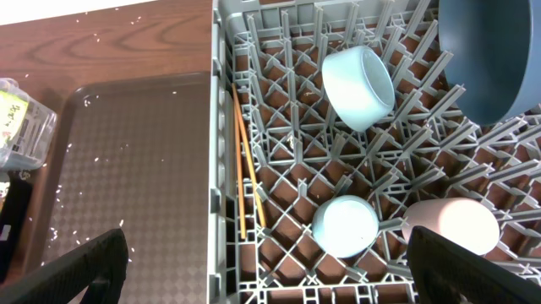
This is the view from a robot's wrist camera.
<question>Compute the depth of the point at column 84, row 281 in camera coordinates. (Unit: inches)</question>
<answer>2.8</answer>
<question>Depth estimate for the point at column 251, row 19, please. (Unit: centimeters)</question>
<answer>43.4</answer>
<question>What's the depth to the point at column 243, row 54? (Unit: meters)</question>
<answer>0.498</answer>
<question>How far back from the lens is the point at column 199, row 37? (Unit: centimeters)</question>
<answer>53.6</answer>
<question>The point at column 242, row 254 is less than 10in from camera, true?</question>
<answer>no</answer>
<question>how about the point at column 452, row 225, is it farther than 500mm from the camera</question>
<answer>no</answer>
